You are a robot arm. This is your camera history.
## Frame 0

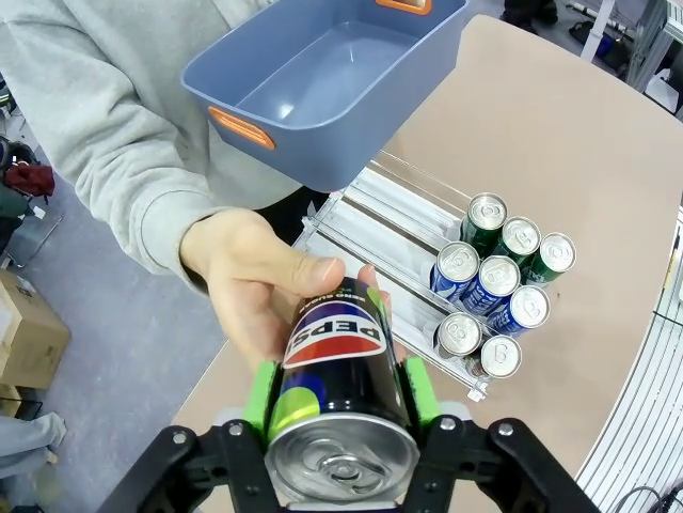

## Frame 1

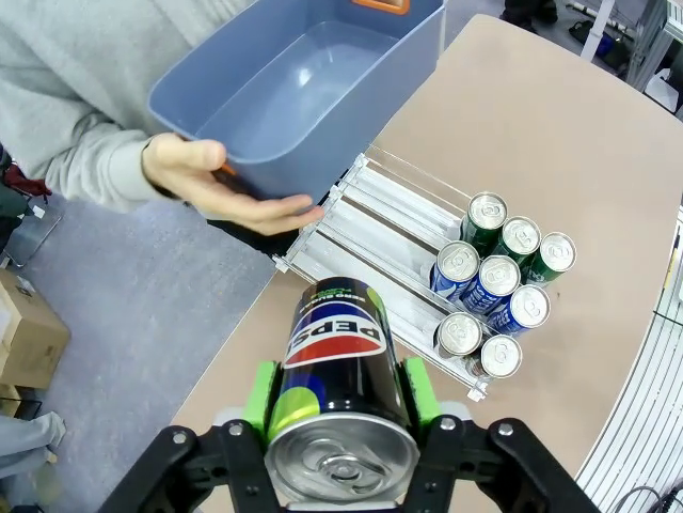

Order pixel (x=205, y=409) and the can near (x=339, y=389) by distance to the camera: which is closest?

That would be the can near (x=339, y=389).

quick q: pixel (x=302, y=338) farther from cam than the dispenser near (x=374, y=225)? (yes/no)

no

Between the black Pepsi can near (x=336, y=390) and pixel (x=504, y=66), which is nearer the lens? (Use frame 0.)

The black Pepsi can near (x=336, y=390) is in front.

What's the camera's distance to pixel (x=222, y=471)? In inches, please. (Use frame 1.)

Approximately 3.9 in.

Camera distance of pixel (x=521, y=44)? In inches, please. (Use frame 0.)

Close to 28.3 in.

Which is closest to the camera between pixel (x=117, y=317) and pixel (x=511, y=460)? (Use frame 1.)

Closer: pixel (x=511, y=460)

